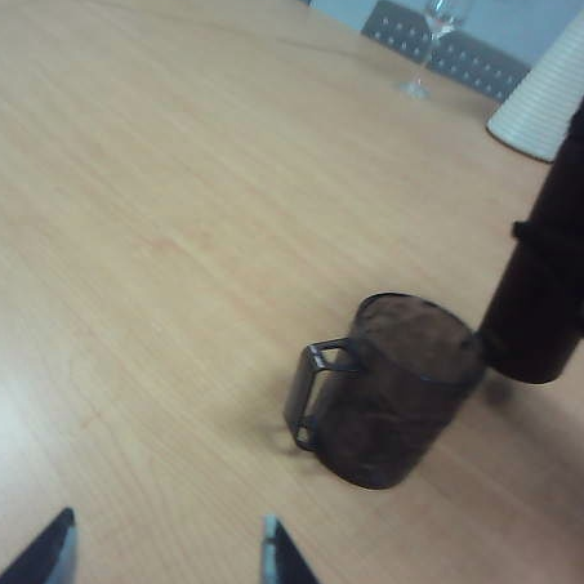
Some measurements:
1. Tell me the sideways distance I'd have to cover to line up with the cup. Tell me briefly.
Roughly 10.5 centimeters to the right.
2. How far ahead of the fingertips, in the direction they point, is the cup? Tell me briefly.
10.6 centimeters along the approach axis.
